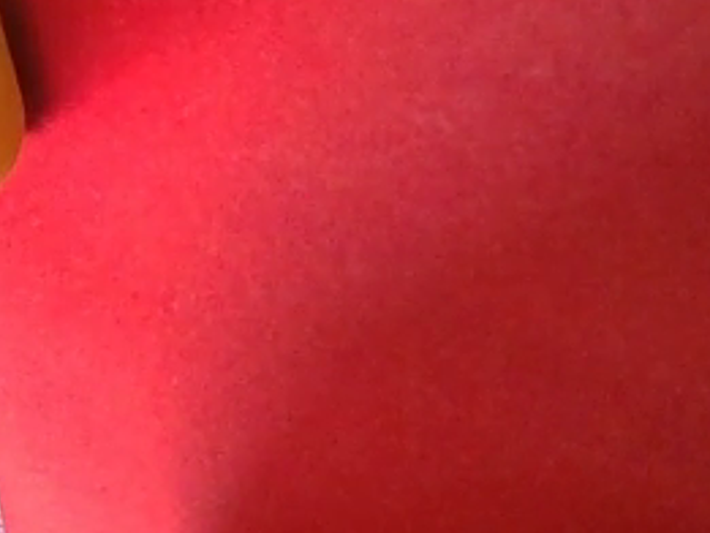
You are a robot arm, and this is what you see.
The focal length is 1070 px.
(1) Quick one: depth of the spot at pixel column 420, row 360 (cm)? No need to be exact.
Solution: 6 cm
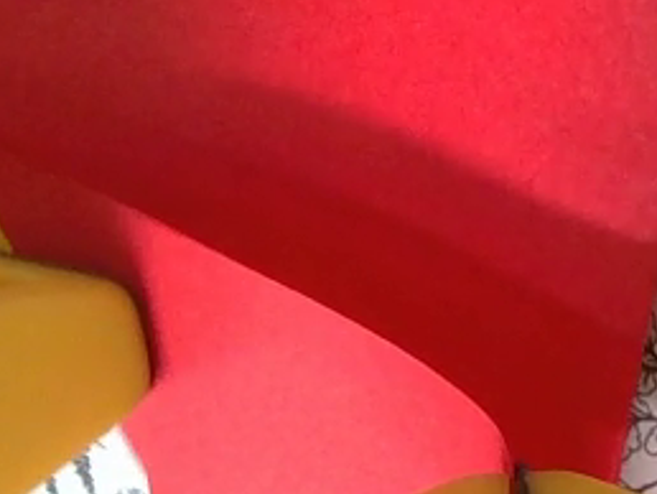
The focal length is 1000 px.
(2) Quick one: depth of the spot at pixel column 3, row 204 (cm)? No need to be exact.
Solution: 14 cm
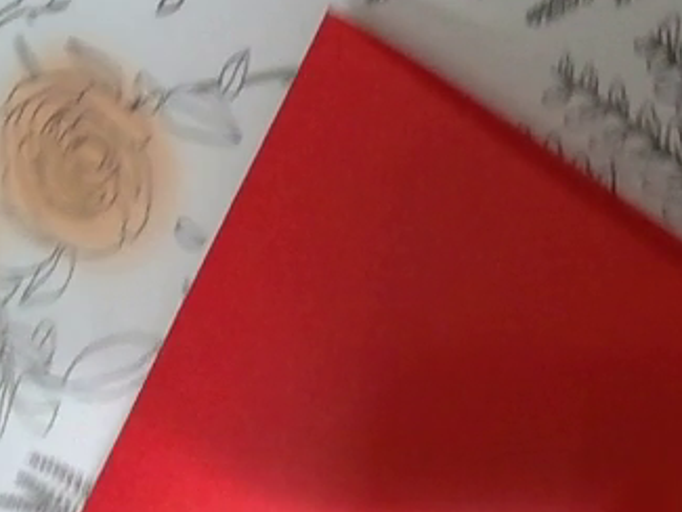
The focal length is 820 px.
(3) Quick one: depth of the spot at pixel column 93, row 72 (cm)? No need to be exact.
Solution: 11 cm
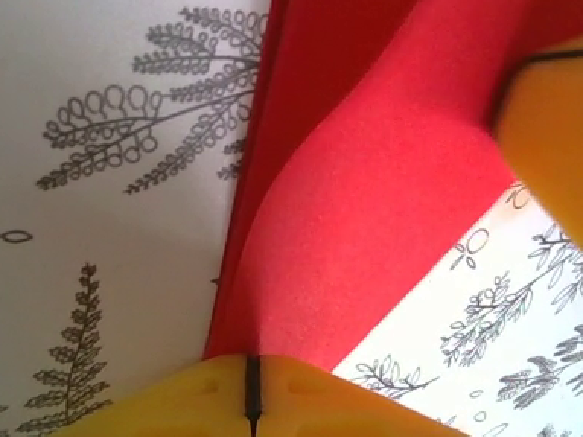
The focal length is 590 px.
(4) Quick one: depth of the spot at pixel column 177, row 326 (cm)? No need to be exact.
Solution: 8 cm
